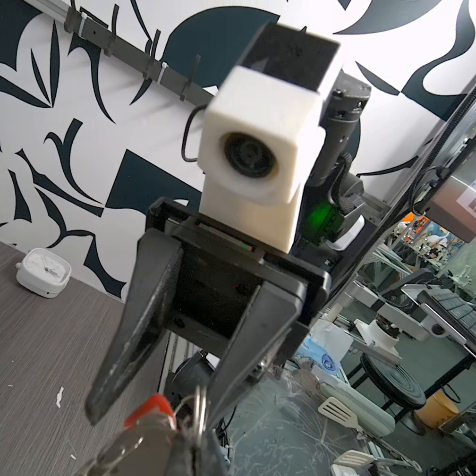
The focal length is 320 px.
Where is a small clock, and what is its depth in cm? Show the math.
Location: (44, 272)
Opposite edges: (31, 290), (53, 253)
Size in pixels = √((53 − 31)² + (290 − 253)²) = 43 px
Physical size ≈ 8.6 cm
Depth = focal length × physical size / size in pixels = 320 × 8.6 / 43 = 64.0 cm
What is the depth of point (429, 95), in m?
0.594
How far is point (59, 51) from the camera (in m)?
0.607
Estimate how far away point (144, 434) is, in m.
0.091
